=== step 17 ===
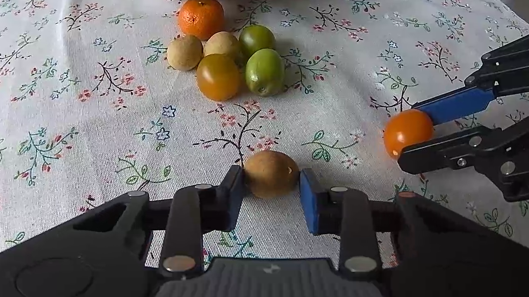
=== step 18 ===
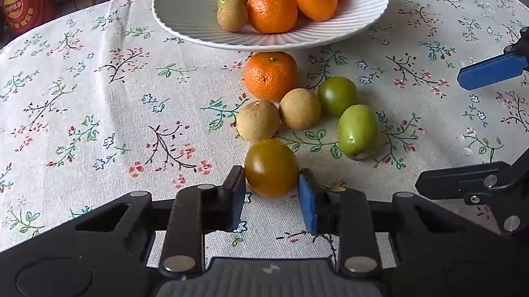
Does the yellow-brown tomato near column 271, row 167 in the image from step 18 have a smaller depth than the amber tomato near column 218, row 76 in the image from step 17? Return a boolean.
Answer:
True
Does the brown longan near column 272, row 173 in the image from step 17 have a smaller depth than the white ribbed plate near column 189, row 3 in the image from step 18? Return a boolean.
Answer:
True
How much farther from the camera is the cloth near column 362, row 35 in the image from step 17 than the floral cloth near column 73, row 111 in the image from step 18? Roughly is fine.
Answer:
51mm
